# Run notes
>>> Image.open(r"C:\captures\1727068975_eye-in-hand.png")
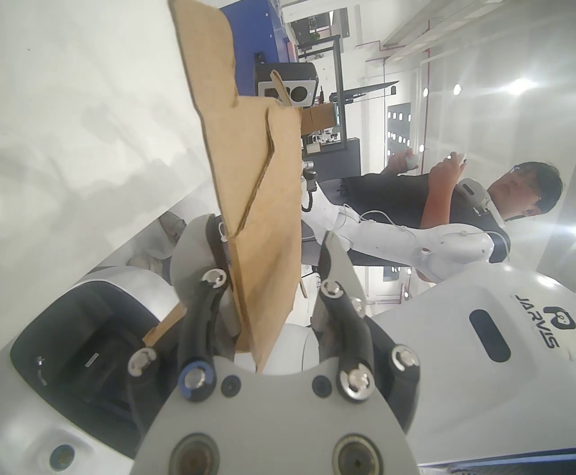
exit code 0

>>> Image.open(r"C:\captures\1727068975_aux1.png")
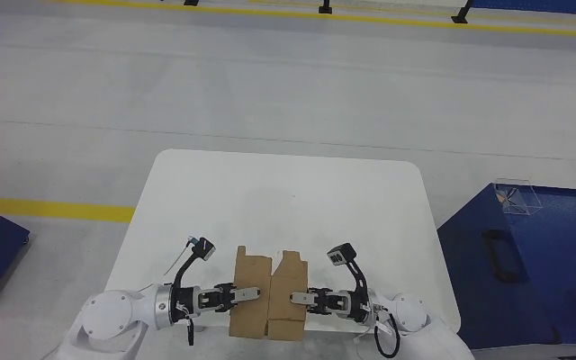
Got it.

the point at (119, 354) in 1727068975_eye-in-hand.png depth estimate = 62cm
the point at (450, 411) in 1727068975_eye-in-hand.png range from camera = 23cm
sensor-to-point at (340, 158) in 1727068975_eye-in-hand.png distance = 248cm
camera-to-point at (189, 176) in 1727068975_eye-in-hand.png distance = 44cm
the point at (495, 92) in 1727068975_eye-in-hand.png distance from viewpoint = 401cm
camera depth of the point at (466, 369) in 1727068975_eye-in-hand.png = 24cm
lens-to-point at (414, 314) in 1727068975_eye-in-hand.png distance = 34cm
